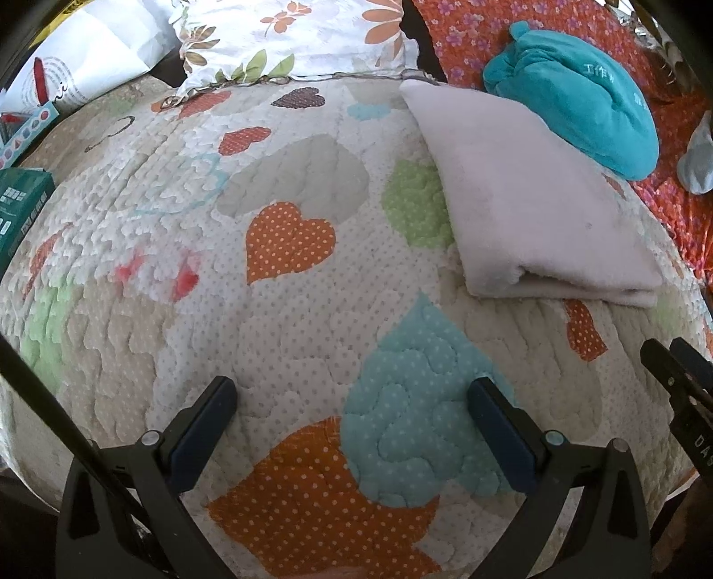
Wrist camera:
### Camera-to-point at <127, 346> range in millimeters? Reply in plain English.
106 millimeters, roughly.

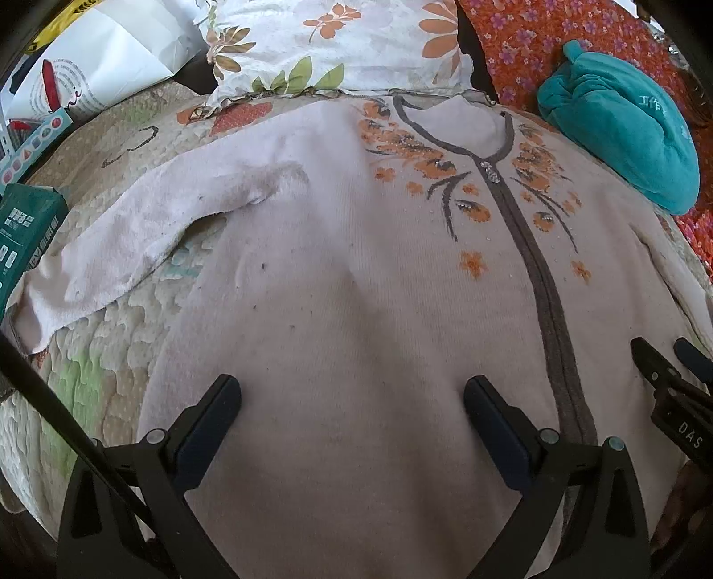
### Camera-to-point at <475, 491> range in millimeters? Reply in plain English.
83 millimeters, roughly.

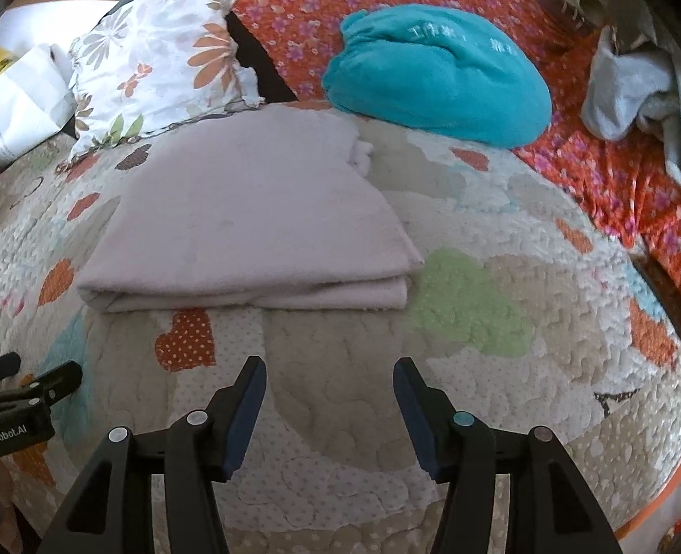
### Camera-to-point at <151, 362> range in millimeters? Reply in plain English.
130 millimeters, roughly.

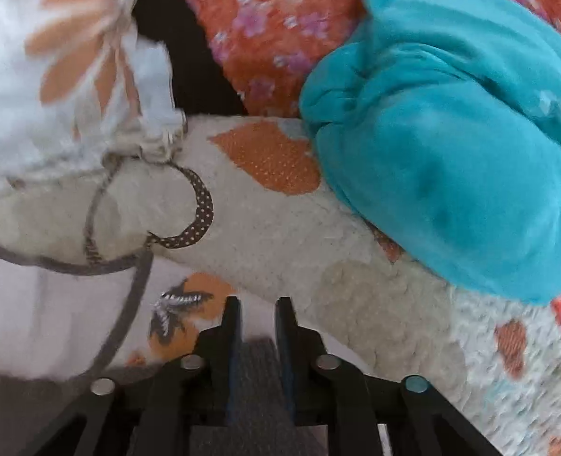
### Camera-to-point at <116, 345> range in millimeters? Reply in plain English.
137 millimeters, roughly.

